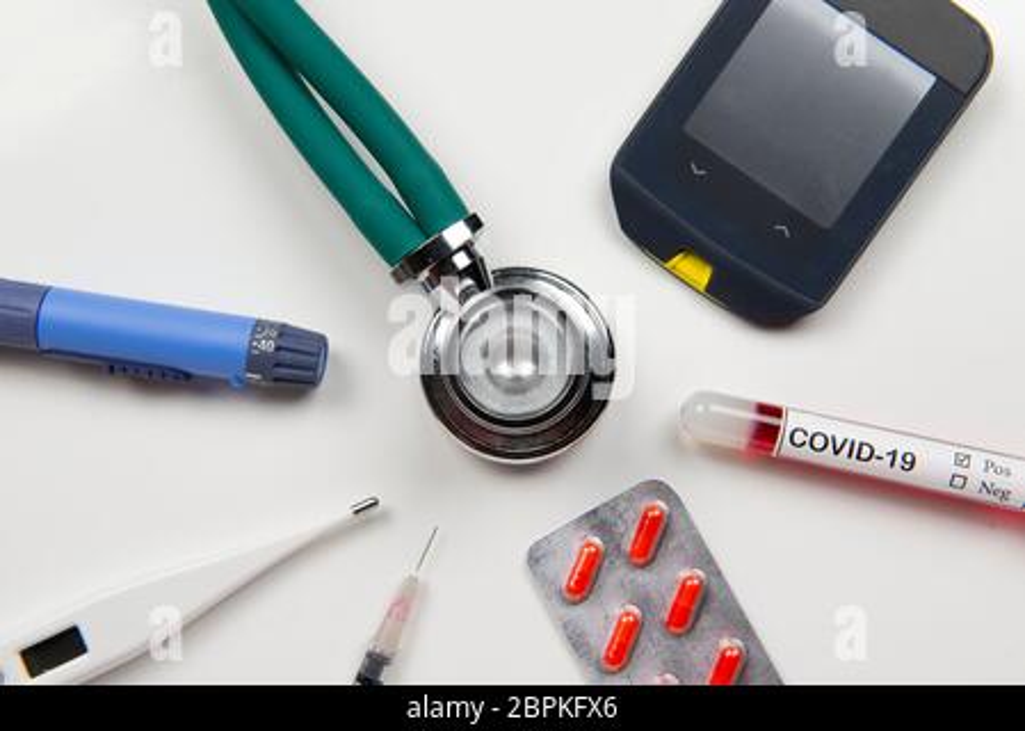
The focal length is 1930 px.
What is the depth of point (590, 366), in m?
0.438
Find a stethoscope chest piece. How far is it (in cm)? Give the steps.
Location: (519, 366)
Opposite edges: (444, 423), (596, 309)
Apparent span = √((596 - 444)² + (423 - 309)²) = 190 px
True span ≈ 4.4 cm
Distance = focal length · true span / apparent span = 1930 · 4.4 / 190 = 44.7 cm
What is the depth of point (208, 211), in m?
0.456
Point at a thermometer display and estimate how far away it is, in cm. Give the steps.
Location: (53, 652)
Opposite edges: (26, 665), (83, 638)
Apparent span = √((83 - 26)² + (665 - 638)²) = 63 px
True span ≈ 1.4 cm
Distance = focal length · true span / apparent span = 1930 · 1.4 / 63 = 42.9 cm
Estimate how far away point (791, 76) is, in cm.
44.9
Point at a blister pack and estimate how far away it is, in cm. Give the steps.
Location: (647, 597)
Opposite edges: (560, 528), (779, 684)
Apparent span = √((779 - 560)² + (684 - 528)²) = 269 px
True span ≈ 6.2 cm
Distance = focal length · true span / apparent span = 1930 · 6.2 / 269 = 44.5 cm
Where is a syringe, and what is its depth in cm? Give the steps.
Location: (393, 624)
Opposite edges: (366, 684), (437, 528)
Apparent span = √((437 - 366)² + (684 - 528)²) = 171 px
True span ≈ 3.9 cm
Distance = focal length · true span / apparent span = 1930 · 3.9 / 171 = 44.0 cm
